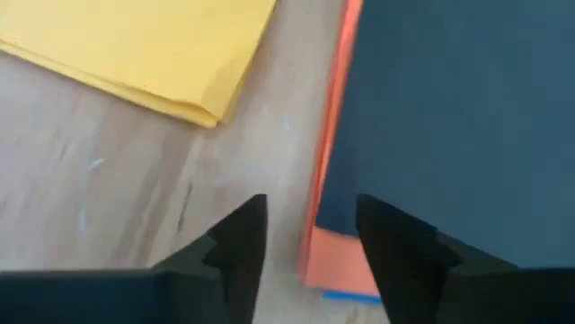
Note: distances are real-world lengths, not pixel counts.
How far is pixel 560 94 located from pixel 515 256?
0.10 m

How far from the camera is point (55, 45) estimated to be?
11.5 centimetres

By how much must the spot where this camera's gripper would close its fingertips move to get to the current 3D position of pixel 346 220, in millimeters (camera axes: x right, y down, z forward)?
(15, 6, 15)

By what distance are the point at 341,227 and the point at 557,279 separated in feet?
0.29

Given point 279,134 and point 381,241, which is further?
point 279,134

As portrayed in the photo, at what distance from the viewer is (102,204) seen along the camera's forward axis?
0.372 ft

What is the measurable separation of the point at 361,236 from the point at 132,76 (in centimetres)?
10.9

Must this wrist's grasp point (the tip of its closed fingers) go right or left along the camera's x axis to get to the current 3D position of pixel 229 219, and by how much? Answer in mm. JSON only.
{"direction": "left", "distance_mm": 26}

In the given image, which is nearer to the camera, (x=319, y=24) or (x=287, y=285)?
(x=287, y=285)

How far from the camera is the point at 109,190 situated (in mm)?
114

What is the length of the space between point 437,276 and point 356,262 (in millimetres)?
63

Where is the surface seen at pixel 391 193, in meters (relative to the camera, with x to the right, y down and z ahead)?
(0.047, 0.014, 0.130)

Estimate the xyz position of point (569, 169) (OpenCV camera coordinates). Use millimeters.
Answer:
(150, 3, 154)

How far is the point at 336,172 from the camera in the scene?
0.416 feet

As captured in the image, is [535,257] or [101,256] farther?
[535,257]

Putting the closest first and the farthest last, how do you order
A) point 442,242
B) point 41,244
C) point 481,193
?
point 442,242 < point 41,244 < point 481,193

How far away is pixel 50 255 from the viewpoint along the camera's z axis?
4.22 inches

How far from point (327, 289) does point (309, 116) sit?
7.6cm

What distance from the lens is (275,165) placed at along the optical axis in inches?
5.11

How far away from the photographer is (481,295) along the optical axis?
1.94 inches

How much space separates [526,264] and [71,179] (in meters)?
0.20

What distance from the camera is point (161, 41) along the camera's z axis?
12.4cm

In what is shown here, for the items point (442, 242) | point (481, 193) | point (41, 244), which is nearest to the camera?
point (442, 242)

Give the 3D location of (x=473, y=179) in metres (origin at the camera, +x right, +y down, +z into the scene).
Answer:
(0.090, 0.008, 0.140)

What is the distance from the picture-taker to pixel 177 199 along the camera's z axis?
0.391 feet

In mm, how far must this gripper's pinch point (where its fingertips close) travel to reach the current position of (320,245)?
19

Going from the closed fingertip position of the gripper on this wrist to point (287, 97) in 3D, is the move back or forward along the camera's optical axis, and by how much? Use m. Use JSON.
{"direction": "forward", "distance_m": 0.026}
